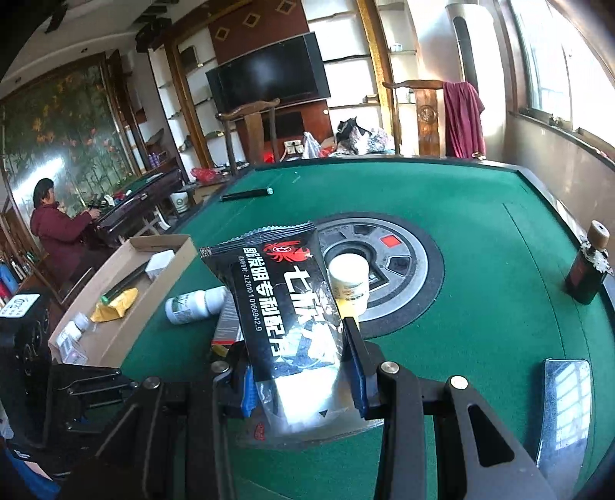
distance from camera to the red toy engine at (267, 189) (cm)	no red toy engine in view
